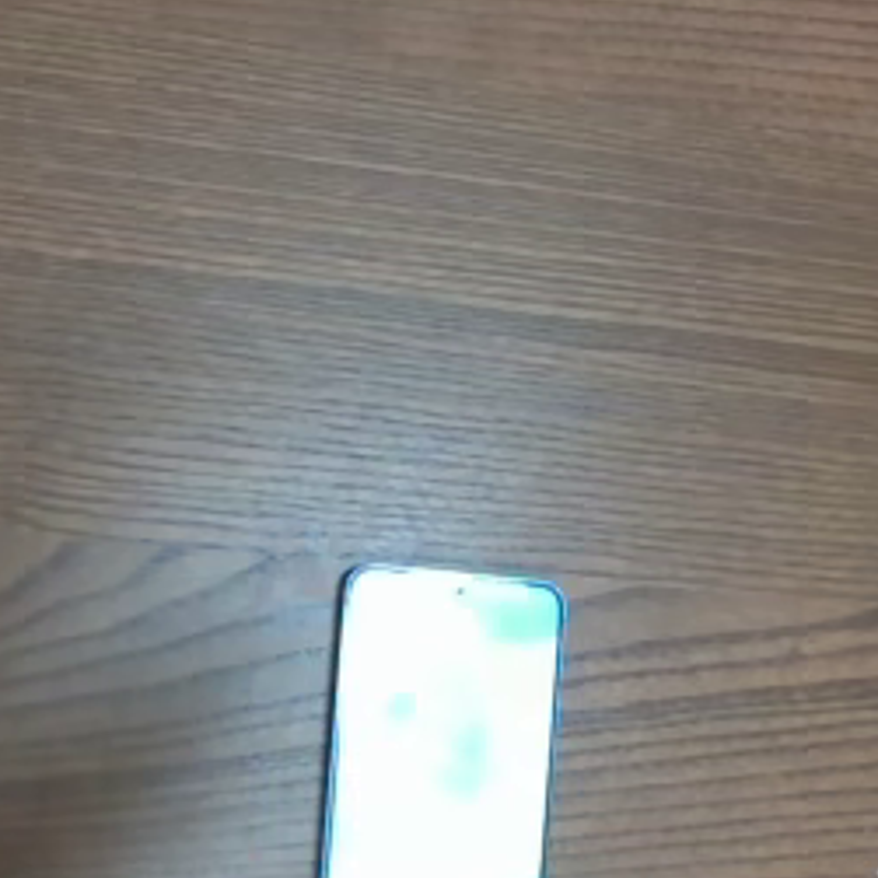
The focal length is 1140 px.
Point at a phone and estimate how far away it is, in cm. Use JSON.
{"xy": [449, 634], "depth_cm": 37.4}
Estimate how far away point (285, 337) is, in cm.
37.7
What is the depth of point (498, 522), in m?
0.390
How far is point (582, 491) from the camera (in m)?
0.397
